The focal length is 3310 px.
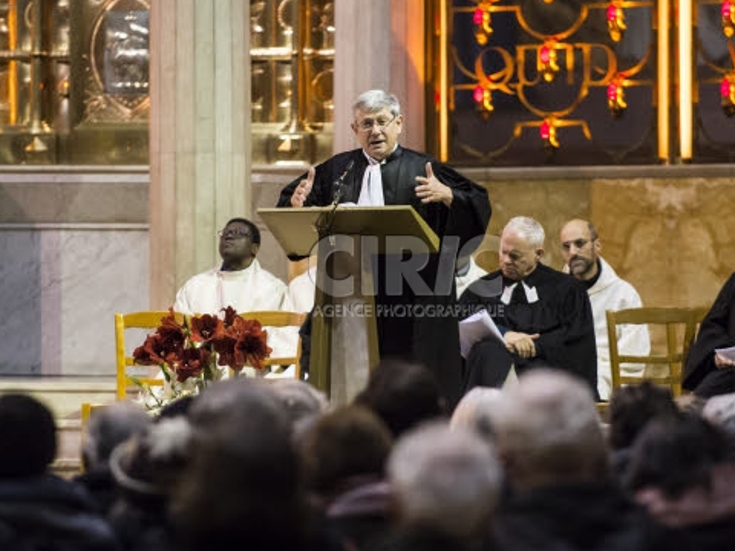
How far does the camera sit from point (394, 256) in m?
15.2

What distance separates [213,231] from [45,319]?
5.31 meters

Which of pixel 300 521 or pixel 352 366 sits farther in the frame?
pixel 352 366

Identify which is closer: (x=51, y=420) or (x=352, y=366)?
(x=51, y=420)

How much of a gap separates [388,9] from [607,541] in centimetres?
1605

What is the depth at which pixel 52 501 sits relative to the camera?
26.6ft

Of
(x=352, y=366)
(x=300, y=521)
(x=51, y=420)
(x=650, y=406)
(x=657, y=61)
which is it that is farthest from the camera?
(x=657, y=61)

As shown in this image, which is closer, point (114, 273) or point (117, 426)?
point (117, 426)

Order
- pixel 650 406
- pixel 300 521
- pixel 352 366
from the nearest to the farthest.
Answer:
pixel 300 521 < pixel 650 406 < pixel 352 366

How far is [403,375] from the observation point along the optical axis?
9999 millimetres

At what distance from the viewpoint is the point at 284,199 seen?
15.6m

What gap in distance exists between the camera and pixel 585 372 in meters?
18.0

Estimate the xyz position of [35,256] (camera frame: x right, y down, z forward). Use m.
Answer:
(-2.71, -0.16, 27.11)

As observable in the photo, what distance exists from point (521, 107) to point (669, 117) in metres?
1.47

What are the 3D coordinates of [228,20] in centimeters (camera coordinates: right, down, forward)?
(-92, -170, 2207)

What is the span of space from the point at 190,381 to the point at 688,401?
3.06 meters

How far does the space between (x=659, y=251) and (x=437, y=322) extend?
33.0 feet

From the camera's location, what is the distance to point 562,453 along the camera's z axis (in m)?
7.48

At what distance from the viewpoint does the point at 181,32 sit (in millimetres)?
22047

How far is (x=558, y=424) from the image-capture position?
24.7ft

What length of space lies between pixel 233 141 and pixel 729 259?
16.6ft

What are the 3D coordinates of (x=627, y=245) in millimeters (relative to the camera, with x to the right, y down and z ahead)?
(2010, -231, 25603)

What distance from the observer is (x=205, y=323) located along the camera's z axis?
15.2m
